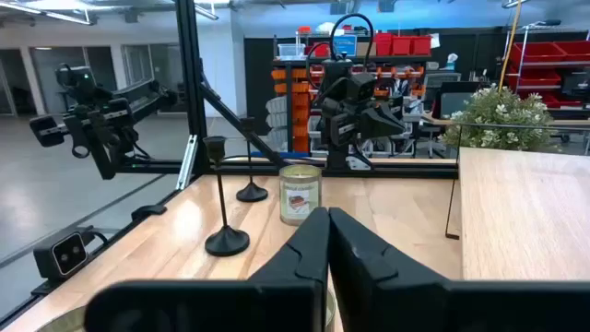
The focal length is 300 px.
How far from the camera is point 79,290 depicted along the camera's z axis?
371mm

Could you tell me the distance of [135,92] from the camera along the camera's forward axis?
31.61 inches

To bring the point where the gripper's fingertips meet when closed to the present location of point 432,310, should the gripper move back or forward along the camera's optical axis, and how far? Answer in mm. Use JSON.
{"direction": "back", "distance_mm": 71}

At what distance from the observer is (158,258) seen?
0.435m

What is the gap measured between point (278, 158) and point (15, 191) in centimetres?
338.4

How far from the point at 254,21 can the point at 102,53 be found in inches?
90.09

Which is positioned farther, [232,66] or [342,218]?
[232,66]

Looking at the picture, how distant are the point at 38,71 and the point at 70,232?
534.7 centimetres

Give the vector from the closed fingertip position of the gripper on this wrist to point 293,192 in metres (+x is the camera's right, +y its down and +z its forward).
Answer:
(-0.013, 0.023, 0.399)

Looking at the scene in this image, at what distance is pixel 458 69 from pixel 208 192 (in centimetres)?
405.7

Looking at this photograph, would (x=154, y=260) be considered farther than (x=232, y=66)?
No

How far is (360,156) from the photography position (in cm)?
78.2

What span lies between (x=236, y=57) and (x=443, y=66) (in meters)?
2.812

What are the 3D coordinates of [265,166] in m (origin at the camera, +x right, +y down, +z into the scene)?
(-0.080, -0.003, 0.817)

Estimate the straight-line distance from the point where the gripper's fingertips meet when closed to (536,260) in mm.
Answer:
169

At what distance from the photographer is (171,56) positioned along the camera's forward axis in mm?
4493

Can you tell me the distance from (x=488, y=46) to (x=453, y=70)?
48.0 cm

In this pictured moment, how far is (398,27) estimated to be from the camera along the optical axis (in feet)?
12.703

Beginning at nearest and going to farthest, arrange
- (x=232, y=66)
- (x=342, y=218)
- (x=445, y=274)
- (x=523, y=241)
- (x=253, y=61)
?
(x=342, y=218)
(x=523, y=241)
(x=445, y=274)
(x=253, y=61)
(x=232, y=66)

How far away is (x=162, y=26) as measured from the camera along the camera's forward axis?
4342 mm

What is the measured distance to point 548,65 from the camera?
3802 millimetres

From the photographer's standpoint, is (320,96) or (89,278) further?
(320,96)

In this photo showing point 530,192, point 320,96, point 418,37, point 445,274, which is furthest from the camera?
point 418,37

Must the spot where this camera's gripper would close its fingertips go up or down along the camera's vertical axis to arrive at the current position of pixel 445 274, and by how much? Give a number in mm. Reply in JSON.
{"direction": "down", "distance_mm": 121}

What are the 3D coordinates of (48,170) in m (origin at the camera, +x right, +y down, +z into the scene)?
(-2.892, 0.029, 3.463)

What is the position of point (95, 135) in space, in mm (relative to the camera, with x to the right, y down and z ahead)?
(-498, -81, 738)

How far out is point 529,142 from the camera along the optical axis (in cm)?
54.1
